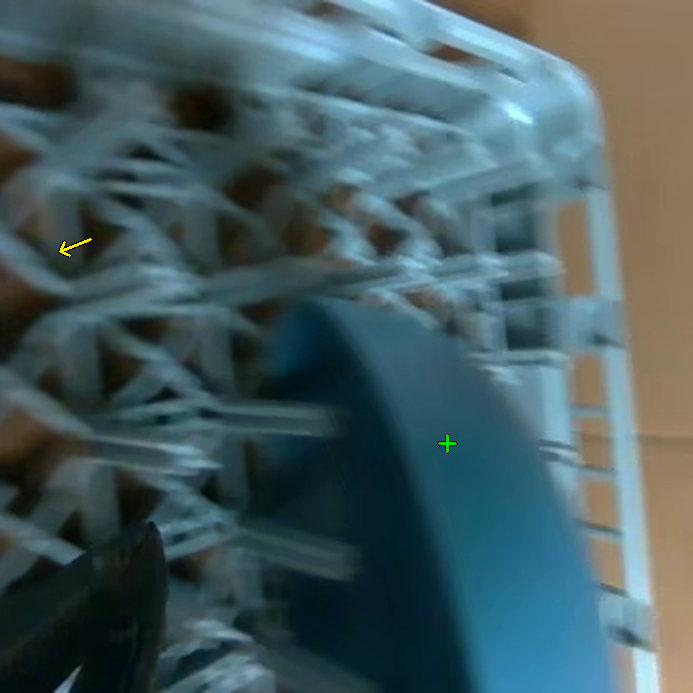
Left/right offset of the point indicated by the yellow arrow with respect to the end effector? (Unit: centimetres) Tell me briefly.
Something like 14.4 cm to the left.
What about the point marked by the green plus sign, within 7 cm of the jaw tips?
Yes.
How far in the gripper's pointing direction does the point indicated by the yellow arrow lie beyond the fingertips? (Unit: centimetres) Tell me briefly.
About 15.4 cm.
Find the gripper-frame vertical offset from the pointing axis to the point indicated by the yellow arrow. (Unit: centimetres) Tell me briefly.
I'd say 0.5 cm up.
